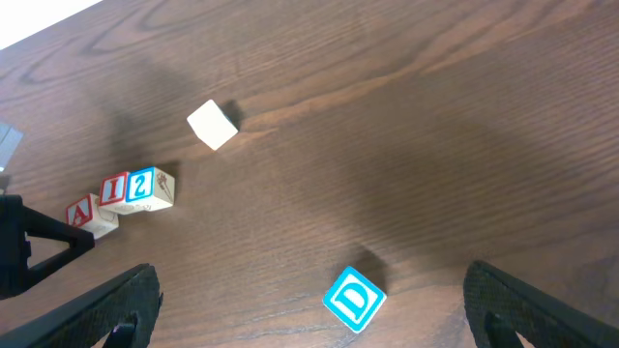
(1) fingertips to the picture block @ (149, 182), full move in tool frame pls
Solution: left by 5.6 in, down by 2.1 in and forward by 7.0 in
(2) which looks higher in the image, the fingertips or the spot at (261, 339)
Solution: the fingertips
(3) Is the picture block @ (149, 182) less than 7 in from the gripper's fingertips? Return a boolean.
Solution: false
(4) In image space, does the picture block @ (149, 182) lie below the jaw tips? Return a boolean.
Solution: false
